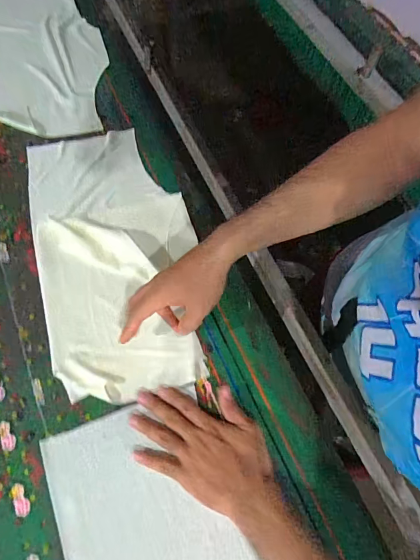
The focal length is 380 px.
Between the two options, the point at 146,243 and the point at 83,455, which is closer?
the point at 83,455

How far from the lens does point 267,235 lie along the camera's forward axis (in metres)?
0.44

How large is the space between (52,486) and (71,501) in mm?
29

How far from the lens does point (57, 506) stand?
1.476 ft

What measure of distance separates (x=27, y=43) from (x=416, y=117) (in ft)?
2.52

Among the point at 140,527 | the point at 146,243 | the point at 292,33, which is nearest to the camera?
the point at 140,527

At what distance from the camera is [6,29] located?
0.79m

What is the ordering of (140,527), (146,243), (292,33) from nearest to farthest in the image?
(140,527)
(146,243)
(292,33)

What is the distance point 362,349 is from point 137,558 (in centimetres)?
35.3

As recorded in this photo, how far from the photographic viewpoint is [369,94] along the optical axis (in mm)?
856

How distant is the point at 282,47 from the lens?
0.90 metres

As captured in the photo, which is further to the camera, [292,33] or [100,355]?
[292,33]

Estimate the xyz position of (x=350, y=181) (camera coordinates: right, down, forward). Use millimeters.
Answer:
(152, -107, 410)

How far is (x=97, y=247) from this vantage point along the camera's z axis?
587 mm

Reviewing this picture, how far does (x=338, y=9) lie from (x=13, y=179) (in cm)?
82.5

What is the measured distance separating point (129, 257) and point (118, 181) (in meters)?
0.15

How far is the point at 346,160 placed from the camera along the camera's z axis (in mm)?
411

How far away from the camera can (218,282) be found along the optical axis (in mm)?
452

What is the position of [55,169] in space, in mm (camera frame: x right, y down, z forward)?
(-270, -193, 660)

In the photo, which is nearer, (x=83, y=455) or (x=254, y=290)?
(x=83, y=455)

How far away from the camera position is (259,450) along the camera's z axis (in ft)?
1.48

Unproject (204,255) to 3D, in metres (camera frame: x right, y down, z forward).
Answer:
(-0.007, -0.030, 0.450)

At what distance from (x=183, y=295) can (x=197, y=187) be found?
0.28 metres
